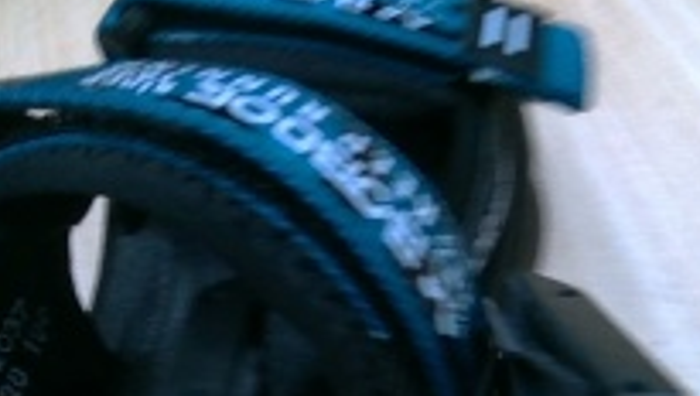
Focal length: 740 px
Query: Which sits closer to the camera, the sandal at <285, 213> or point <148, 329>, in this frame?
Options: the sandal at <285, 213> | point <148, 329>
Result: the sandal at <285, 213>
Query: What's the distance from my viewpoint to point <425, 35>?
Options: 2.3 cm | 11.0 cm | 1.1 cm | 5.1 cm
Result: 11.0 cm
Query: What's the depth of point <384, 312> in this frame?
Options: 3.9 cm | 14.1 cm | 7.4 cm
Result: 7.4 cm
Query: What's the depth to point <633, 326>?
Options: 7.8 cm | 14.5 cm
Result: 14.5 cm
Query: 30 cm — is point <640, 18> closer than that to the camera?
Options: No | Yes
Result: Yes
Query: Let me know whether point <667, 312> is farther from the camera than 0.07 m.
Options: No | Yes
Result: Yes
